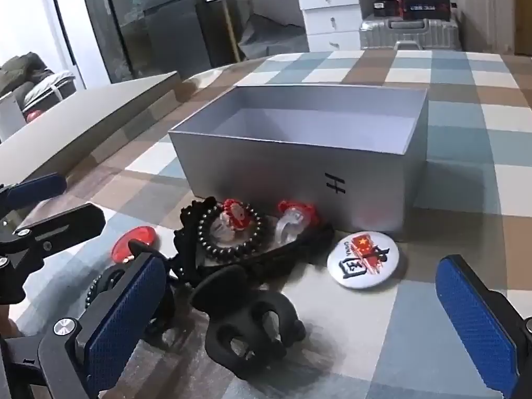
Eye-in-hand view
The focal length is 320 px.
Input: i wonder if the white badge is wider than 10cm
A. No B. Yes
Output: A. No
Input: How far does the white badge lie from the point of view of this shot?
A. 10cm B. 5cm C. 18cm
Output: C. 18cm
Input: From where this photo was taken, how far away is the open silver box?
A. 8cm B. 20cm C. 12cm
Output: B. 20cm
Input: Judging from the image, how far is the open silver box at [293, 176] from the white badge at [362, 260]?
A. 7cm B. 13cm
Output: A. 7cm
